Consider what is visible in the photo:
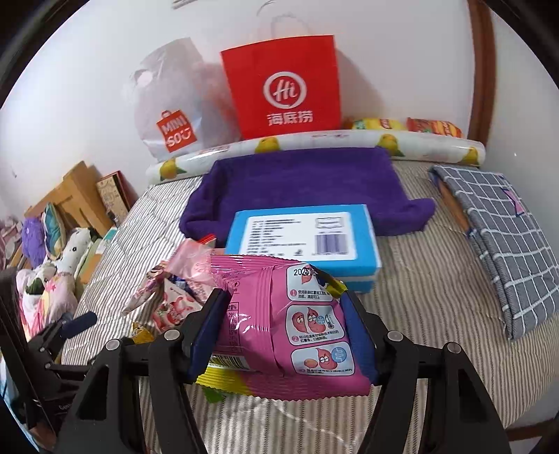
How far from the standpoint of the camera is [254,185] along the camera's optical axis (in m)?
0.394

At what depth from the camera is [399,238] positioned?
0.876ft

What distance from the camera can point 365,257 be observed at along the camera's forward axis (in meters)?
0.189

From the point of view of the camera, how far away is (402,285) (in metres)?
0.221

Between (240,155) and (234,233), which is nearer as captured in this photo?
(234,233)

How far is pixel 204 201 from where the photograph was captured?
1.118 ft

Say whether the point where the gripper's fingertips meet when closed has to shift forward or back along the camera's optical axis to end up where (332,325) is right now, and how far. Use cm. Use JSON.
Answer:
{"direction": "back", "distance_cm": 3.5}

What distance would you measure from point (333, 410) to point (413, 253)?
213 mm

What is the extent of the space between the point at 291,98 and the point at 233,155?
17.1 cm

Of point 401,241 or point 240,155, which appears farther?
point 240,155

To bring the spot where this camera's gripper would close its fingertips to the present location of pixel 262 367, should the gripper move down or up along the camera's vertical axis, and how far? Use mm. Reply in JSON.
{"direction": "down", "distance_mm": 24}

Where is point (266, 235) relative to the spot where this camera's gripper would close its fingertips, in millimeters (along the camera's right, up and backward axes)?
(-20, 38, -93)

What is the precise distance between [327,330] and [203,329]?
0.056 m

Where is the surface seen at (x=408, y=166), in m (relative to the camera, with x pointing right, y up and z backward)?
(0.269, 0.153, -0.389)

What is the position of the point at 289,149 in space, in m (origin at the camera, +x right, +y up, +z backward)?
(0.010, 0.176, -0.404)

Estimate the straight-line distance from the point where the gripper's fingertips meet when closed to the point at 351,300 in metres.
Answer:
0.047

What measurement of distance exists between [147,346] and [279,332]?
58 millimetres

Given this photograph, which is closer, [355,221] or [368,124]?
[355,221]

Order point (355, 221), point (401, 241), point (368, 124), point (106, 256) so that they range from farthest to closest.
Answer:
1. point (368, 124)
2. point (106, 256)
3. point (401, 241)
4. point (355, 221)

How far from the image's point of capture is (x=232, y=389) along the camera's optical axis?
0.281 ft

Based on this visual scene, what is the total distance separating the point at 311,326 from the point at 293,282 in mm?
23

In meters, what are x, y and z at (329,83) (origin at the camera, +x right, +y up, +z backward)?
(0.090, 0.305, -0.341)

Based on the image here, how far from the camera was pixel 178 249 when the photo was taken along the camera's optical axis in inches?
9.11

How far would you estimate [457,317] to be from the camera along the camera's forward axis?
6.88 inches

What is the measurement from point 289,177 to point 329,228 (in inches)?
8.16

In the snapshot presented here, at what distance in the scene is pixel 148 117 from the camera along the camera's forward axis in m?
0.374

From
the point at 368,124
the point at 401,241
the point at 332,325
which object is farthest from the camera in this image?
the point at 368,124
